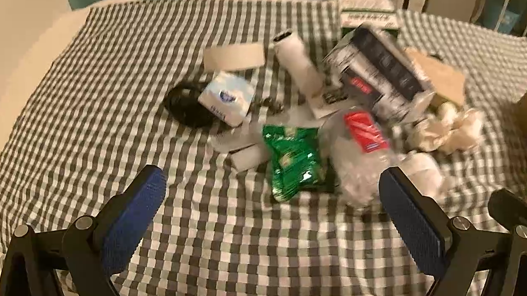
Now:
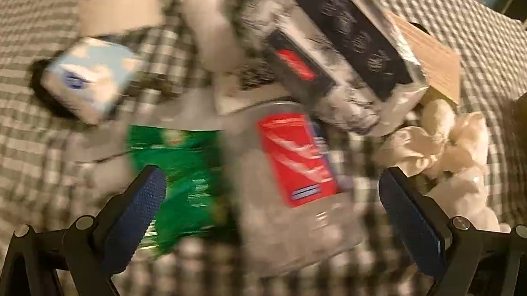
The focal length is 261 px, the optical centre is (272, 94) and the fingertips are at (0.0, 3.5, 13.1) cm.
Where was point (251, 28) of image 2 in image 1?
[332, 67]
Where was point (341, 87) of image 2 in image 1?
[386, 96]
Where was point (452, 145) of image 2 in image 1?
[457, 130]
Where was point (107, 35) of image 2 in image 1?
[234, 71]
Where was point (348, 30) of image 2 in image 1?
[387, 64]
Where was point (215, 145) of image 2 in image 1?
[315, 137]
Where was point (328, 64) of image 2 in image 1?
[378, 84]
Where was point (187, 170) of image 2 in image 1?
[301, 149]
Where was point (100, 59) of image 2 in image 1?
[234, 85]
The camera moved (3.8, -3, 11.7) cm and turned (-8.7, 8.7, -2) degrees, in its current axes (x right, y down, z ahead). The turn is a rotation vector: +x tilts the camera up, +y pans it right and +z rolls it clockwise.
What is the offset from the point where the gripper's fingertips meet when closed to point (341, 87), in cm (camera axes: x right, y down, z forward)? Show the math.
Match in image 1: (386, 96)
Lens distortion: small
Without the rotation = (386, 96) rotated by (8.7, -8.7, 2) degrees = (343, 60)
Parallax in y = 60 − 87 = -27 px
Pixels from centre = 60 − 94 = -34 px
Depth = (focal length × move down − pixels from centre × move ahead) ÷ parallax = (261 × (-3) − (-34) × 11.7) ÷ (-27) = (-783 − (-397.8)) ÷ (-27) = -385.2 ÷ (-27) = 14.3 cm
Right of the camera = (x − centre x) × depth ÷ focal length = (341 − 272) × 14.3 ÷ 261 = 3.8 cm
Down from the camera = (y − centre y) × depth ÷ focal length = (87 − 94) × 14.3 ÷ 261 = -0.4 cm
Offset = (right, down, depth) − fingertips = (3.8, -0.4, 14.3) − (0.0, 3.5, 13.1) = (3.8, -3.9, 1.2) cm
Between the fingers? no
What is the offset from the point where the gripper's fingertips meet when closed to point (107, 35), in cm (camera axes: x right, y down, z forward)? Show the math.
Match in image 1: (234, 71)
Lens distortion: too large to triangulate
Depth ≈ 17.9 cm
Right of the camera ≈ -13.5 cm
Down from the camera ≈ -4.8 cm
Offset = (right, down, depth) − fingertips = (-13.5, -4.8, 17.9) − (0.0, 3.5, 13.1) = (-13.5, -8.3, 4.8) cm
Between the fingers? no
